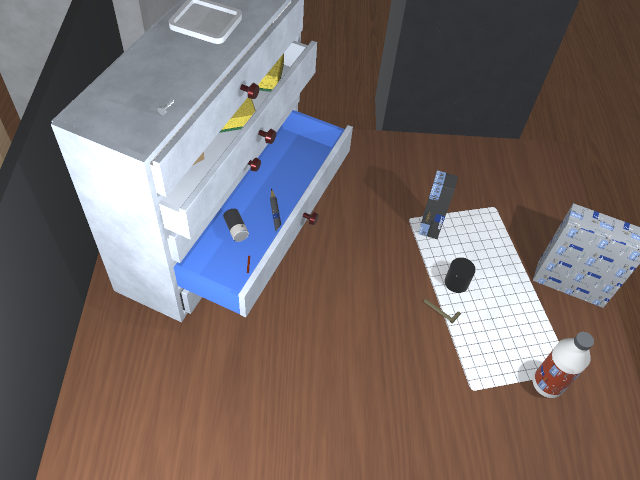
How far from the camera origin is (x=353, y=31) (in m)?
3.375

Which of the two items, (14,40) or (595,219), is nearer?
(595,219)

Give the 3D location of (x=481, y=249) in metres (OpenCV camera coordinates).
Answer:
(0.361, 0.021, 1.445)

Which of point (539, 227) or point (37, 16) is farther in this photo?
point (37, 16)

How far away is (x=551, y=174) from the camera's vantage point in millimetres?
1593

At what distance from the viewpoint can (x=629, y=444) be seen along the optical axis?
1.201 meters

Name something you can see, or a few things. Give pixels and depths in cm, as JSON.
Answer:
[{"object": "marker", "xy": [275, 211], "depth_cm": 132.0}, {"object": "battery", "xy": [235, 225], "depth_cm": 127.1}]

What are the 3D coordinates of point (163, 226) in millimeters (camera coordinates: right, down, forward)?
(-255, -22, 1052)

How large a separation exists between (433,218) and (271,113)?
0.441 meters

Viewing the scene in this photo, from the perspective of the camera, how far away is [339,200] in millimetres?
1504

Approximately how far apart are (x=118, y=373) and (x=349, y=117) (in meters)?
2.020

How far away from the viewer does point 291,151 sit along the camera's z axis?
1.441 m

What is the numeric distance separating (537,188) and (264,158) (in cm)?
66.5

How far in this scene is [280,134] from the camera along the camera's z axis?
4.821ft

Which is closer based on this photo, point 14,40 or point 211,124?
point 211,124

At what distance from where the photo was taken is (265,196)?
1360mm

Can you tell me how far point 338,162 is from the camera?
4.584 feet

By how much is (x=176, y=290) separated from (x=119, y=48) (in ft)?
1.981
